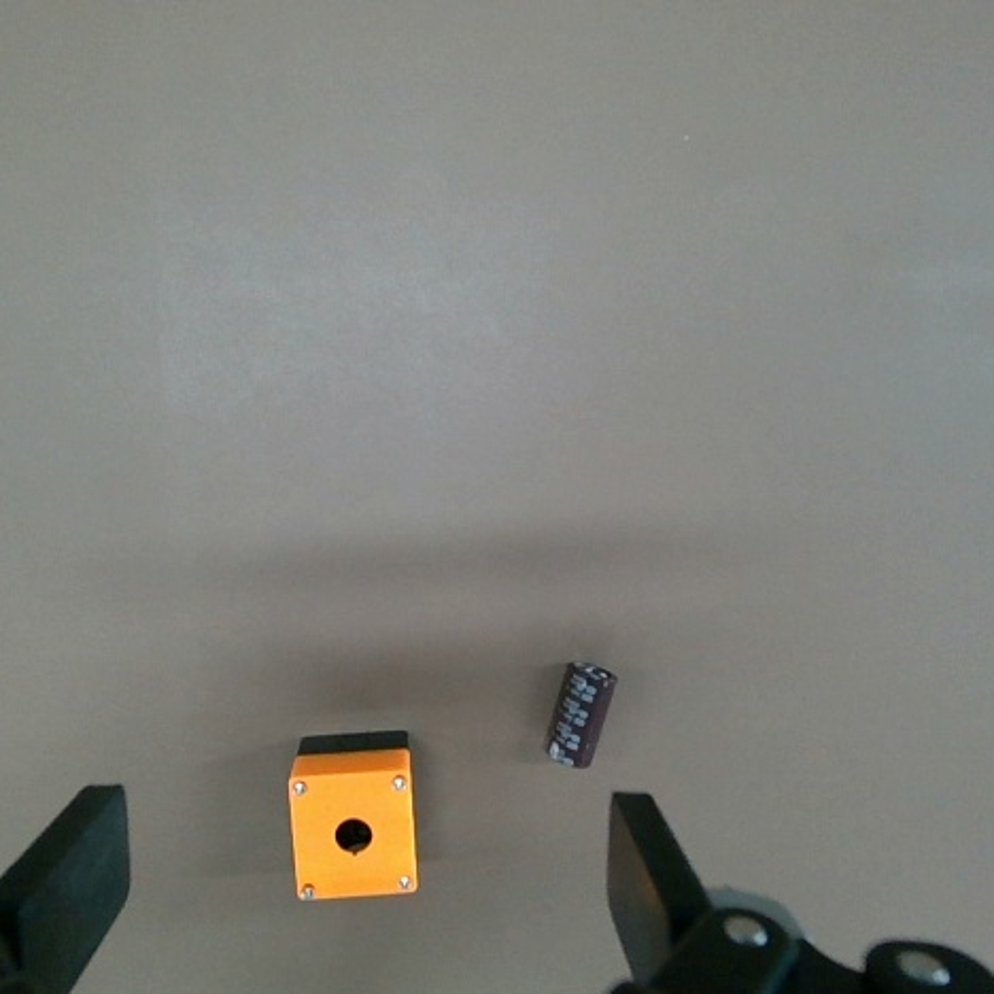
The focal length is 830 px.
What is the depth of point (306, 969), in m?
0.56
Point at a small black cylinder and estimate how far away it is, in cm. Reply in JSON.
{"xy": [583, 712], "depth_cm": 51.4}
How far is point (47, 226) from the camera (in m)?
0.49
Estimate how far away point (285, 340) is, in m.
0.51
